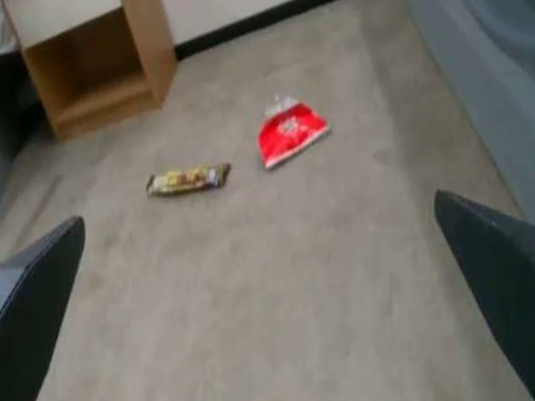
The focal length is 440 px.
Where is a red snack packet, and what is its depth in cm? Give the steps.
Location: (293, 125)
Edge pixels: (259, 147), (313, 111)
Size in the image = sqrt((313 - 259)**2 + (147 - 111)**2) = 65 px
True size ~ 14.3 cm
Depth = focal length * true size / size in the image = 440 * 14.3 / 65 = 96.8 cm
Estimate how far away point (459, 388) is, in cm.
51.3
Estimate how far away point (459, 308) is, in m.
0.58
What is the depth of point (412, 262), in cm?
66.4
